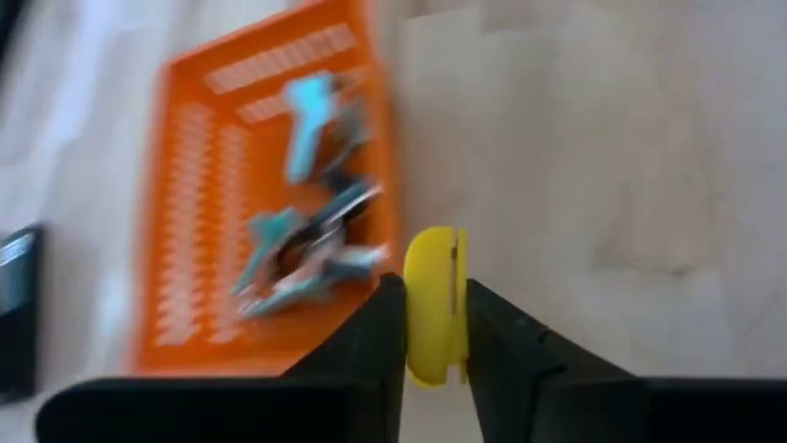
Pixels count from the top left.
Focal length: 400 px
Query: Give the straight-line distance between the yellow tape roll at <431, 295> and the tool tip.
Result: 0.6in.
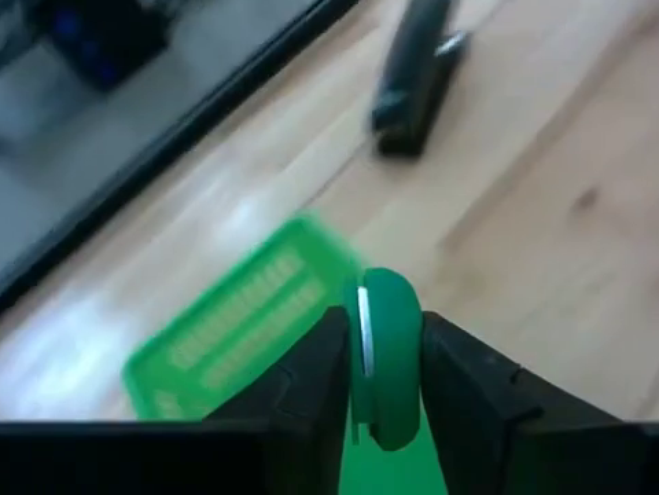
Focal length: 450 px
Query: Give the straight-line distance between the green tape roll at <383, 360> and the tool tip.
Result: 0.7in.
